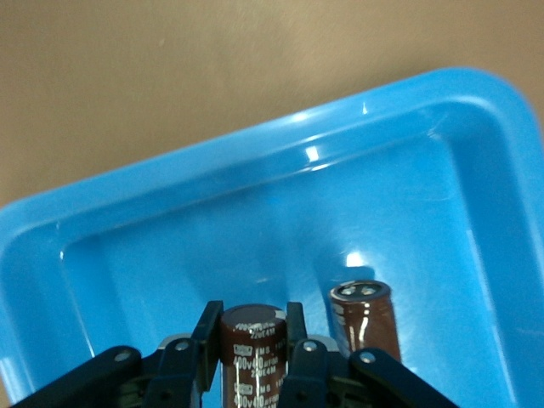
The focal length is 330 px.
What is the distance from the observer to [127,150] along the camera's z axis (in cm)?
17.5

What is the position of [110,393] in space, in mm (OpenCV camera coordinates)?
(-51, 57, 100)

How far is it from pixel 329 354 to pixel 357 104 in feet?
0.330

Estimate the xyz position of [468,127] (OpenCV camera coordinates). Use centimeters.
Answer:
(9.0, -3.7, 15.2)

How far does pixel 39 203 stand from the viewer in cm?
14.6

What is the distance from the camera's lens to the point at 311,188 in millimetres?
171

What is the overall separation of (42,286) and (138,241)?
5.1 cm

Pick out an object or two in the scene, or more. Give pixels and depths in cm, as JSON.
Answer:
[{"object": "brown capacitor", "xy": [252, 349], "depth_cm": 13.0}, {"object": "tray floor", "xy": [255, 222], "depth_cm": 17.3}]

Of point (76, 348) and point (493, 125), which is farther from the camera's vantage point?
point (76, 348)

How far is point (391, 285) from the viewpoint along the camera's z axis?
174mm

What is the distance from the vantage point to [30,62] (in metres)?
0.173

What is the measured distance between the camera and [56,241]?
0.168m

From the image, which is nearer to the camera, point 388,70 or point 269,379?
point 269,379

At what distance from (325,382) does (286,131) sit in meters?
0.095

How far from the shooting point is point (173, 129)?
0.173m

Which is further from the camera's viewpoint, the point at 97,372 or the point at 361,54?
the point at 361,54

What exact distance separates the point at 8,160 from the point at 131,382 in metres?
0.147

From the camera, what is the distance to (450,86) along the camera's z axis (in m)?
0.138
